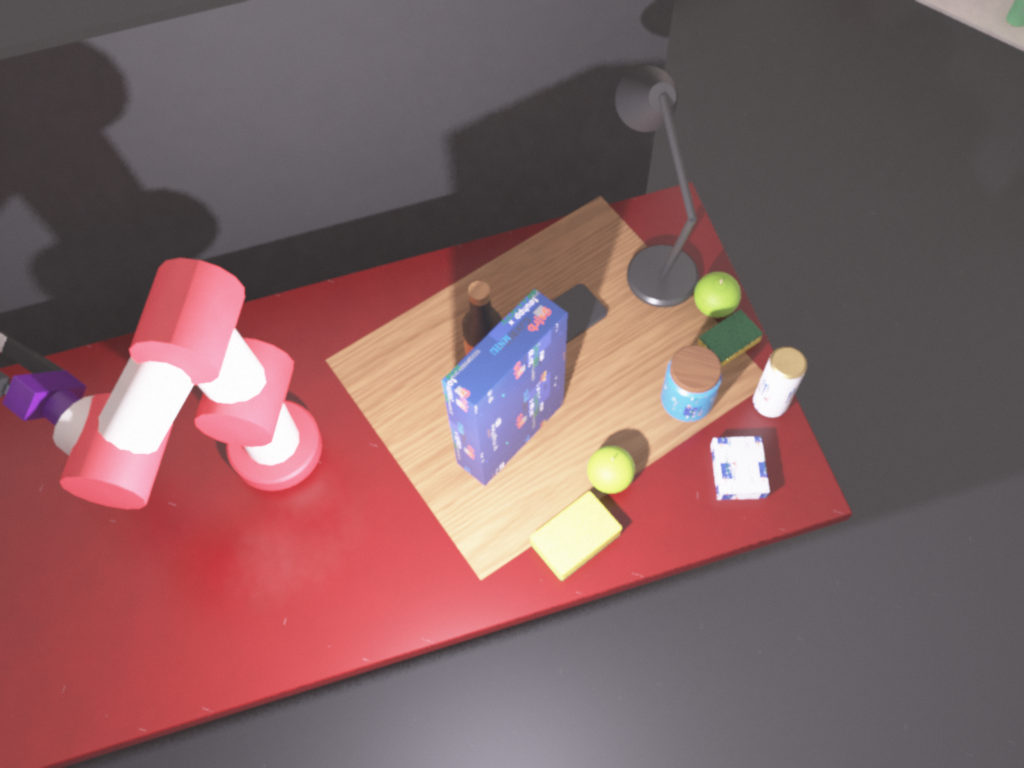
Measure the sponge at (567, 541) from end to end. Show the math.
Physical span: about 11.4 cm
Endpoints: (544, 560), (606, 511)
Span in the image = sqrt((606 - 544)^2 + (560 - 511)^2) = 79 px
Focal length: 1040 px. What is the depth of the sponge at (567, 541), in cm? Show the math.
Distance = focal length * physical span / span in the image = 1040 * 11.4 / 79 = 150.1 cm
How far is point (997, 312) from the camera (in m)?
2.368
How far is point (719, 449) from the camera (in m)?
1.542
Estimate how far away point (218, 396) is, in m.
1.341
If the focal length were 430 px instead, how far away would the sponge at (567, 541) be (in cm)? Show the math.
Distance = focal length * physical span / span in the image = 430 * 11.4 / 79 = 62.1 cm
